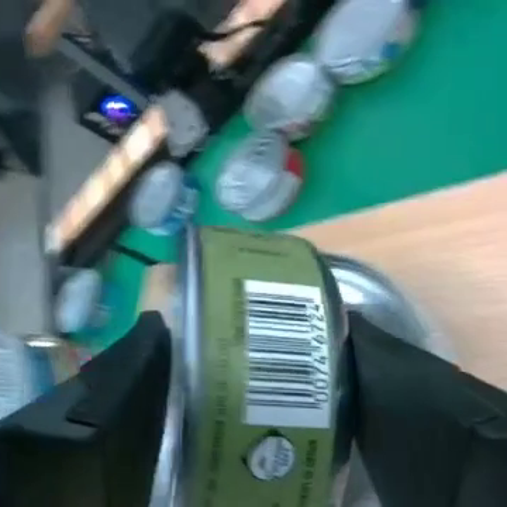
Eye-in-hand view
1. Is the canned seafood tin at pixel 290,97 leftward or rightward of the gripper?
right
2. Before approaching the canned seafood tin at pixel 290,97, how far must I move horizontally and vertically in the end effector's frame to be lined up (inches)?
right 2.7 in and up 2.0 in
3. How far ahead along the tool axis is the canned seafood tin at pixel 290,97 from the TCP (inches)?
14.5 in
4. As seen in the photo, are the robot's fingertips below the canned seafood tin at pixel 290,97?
yes
